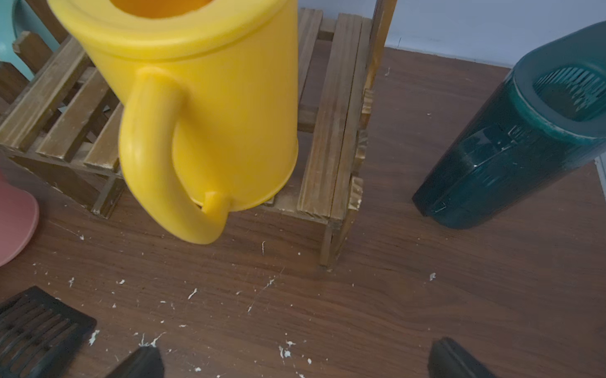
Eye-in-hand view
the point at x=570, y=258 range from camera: 33.5 cm.
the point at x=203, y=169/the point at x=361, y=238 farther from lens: The point at x=361, y=238.
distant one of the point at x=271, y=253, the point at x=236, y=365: The point at x=271, y=253.
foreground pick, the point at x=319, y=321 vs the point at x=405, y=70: The point at x=319, y=321.
